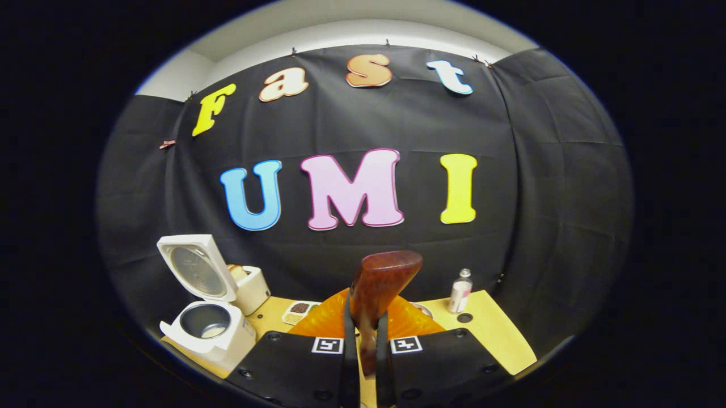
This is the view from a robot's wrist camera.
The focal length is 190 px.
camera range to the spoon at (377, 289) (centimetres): 8
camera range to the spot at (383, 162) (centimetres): 63
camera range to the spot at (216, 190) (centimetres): 63
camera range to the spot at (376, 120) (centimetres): 62
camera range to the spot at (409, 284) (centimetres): 69
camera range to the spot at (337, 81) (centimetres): 58
